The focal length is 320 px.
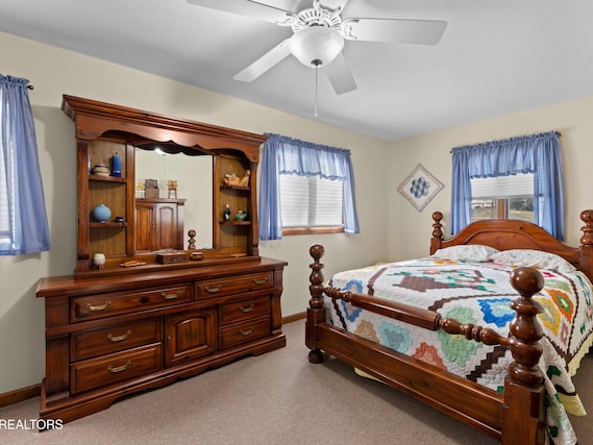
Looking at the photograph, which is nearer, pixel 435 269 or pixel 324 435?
pixel 324 435

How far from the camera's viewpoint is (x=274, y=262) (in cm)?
312

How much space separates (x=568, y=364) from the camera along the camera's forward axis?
1933 millimetres

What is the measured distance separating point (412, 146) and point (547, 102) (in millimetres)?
1681

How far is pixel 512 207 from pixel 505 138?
2.77 ft

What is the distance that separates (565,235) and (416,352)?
101 inches

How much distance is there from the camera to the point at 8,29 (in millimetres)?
2193

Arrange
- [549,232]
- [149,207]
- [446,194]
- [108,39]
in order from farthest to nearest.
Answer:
[446,194], [549,232], [149,207], [108,39]

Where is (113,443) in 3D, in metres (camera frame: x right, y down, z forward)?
(-1.05, 1.27, 1.84)

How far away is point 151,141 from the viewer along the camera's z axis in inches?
107

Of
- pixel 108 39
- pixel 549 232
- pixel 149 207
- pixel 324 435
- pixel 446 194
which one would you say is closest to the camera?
pixel 324 435

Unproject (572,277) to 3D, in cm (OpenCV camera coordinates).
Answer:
(239, 48, 270)

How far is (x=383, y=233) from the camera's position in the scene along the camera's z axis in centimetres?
499

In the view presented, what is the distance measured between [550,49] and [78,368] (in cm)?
397

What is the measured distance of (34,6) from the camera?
6.41ft

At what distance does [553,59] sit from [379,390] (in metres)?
2.89

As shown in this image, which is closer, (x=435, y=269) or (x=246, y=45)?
(x=246, y=45)

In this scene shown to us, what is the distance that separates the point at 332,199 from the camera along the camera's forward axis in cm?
435

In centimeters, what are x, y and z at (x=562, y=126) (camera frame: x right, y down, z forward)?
(285, -103, 335)

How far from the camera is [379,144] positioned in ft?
16.2

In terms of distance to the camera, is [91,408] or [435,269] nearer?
[91,408]

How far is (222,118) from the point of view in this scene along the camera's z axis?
3.27m

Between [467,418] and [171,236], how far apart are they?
254 cm
